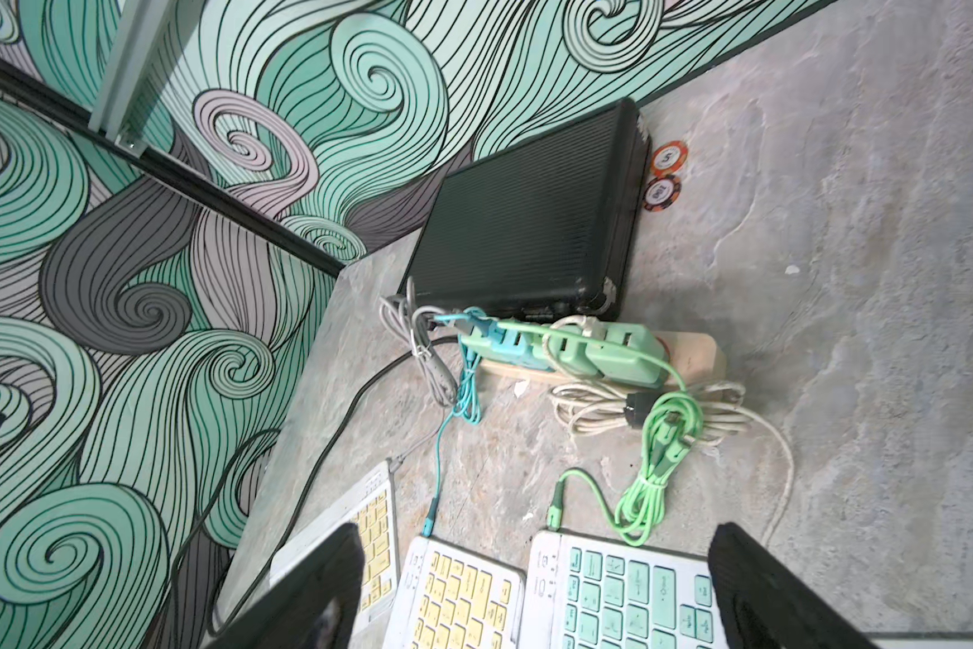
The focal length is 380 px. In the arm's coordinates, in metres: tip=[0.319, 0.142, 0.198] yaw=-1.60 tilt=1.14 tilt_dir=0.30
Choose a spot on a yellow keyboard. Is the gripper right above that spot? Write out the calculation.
Yellow keyboard: pixel (459, 631)
Spot straight below the gripper: (717, 574)
Gap right in the image ≈ -0.206 m
Gap up in the image ≈ -0.036 m
Image right, in the arm's axes = (cos(yaw), sin(yaw)) = (cos(-1.60), sin(-1.60)) = (-0.029, -1.000)
Image up, in the arm's axes = (-sin(yaw), cos(yaw)) = (1.000, -0.029)
Move = gap right × image right + gap up × image up = -0.206 × (-0.029, -1.000) + (-0.036) × (1.000, -0.029) = (-0.030, 0.207) m
New position = tip + move = (0.319, 0.142) + (-0.030, 0.207) = (0.289, 0.349) m
Distance to move = √((-0.030)² + 0.207²) = 0.209 m
Lined up (within 0.02 m)? 0.209 ≥ 0.02, so no
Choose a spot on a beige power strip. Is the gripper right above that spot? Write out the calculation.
Beige power strip: pixel (696, 357)
Spot straight below the gripper: (717, 574)
Gap right in the image ≈ 0.023 m (measured in the arm's xy plane; from this camera angle, the point appears left of the landing spot)
Gap up in the image ≈ 0.120 m
Image right, in the arm's axes = (cos(yaw), sin(yaw)) = (cos(-1.60), sin(-1.60)) = (-0.029, -1.000)
Image up, in the arm's axes = (-sin(yaw), cos(yaw)) = (1.000, -0.029)
Move = gap right × image right + gap up × image up = 0.023 × (-0.029, -1.000) + 0.120 × (1.000, -0.029) = (0.119, -0.026) m
New position = tip + move = (0.319, 0.142) + (0.119, -0.026) = (0.438, 0.116) m
Distance to move = √(0.119² + (-0.026)²) = 0.122 m
Lined up (within 0.02 m)? 0.122 ≥ 0.02, so no
